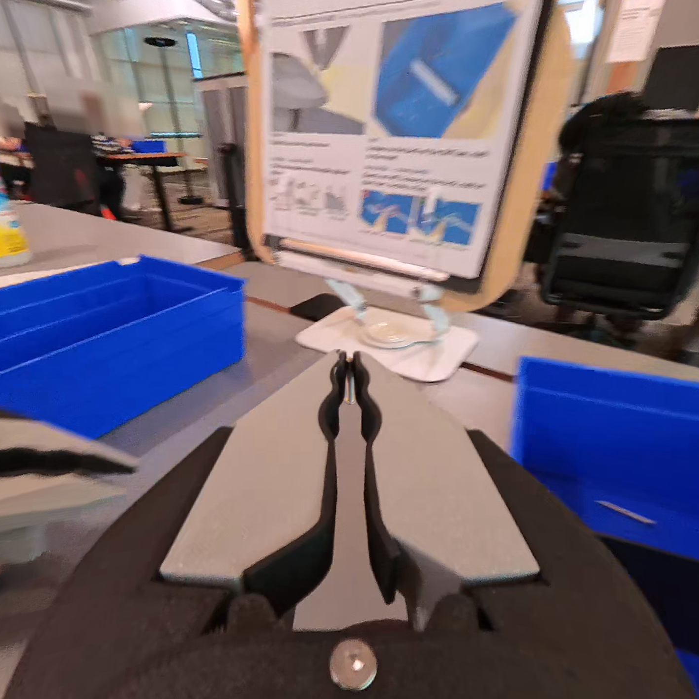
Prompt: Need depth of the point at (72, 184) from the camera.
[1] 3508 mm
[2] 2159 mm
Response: 2

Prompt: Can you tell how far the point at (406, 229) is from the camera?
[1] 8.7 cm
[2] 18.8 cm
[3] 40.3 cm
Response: 3

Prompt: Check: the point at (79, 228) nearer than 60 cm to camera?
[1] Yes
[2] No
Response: 2

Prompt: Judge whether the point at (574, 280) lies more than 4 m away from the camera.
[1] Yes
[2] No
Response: 2

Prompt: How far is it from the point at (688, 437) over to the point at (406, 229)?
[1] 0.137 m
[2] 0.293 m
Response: 2

